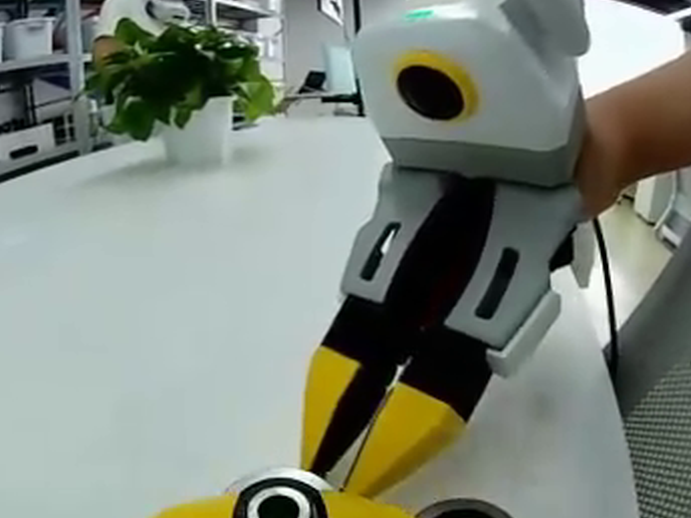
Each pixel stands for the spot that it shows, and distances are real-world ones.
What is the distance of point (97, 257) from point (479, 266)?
34.5 cm

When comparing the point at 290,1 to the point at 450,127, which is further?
the point at 290,1

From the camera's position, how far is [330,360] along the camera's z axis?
0.495 feet

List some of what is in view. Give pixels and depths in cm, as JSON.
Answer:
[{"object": "wheel", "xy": [280, 516], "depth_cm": 11.5}]

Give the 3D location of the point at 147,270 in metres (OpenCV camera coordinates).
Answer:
(-0.162, 0.007, 0.323)

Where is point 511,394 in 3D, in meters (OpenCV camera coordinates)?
(0.085, 0.066, 0.195)

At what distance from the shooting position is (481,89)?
118mm

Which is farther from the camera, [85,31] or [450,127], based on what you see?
[85,31]

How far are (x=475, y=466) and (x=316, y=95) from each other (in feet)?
6.579

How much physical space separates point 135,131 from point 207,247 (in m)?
0.474

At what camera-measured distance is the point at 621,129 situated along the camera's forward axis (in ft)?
0.610

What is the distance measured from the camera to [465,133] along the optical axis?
0.136 m

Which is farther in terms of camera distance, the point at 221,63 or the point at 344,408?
the point at 221,63

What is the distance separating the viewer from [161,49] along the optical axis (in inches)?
25.61

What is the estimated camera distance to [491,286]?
13.4 centimetres

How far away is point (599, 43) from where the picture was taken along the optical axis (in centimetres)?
436.3

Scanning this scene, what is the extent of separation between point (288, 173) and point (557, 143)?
0.562 m

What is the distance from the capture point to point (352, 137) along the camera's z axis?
1070mm
